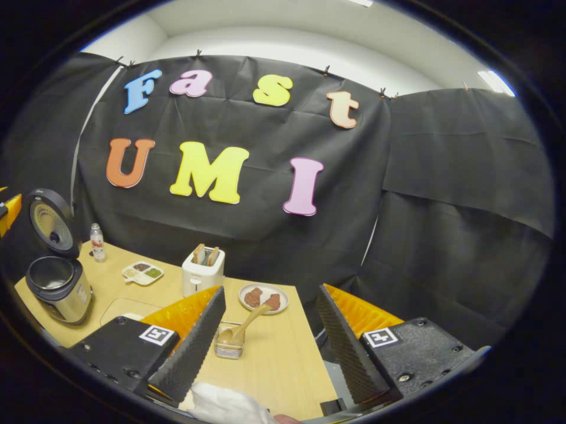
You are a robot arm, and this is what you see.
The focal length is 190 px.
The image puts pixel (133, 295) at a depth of 18.7 inches.
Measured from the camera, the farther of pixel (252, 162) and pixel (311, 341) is pixel (252, 162).
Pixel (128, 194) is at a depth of 30.8 inches.
